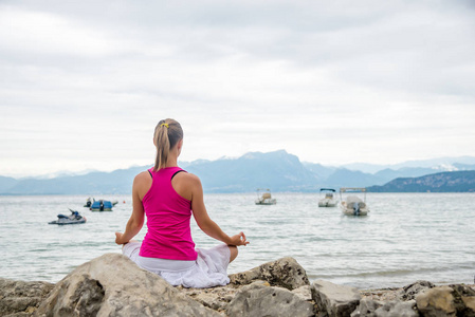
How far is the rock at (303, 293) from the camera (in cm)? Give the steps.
Endpoints: (291, 291), (311, 291)
Actual span ≈ 17.7 cm
Apparent span = 311 − 291 = 20 px
Focal length ≈ 460 px
Depth = focal length × actual span / apparent span = 460 × 17.7 / 20 = 407.1 cm
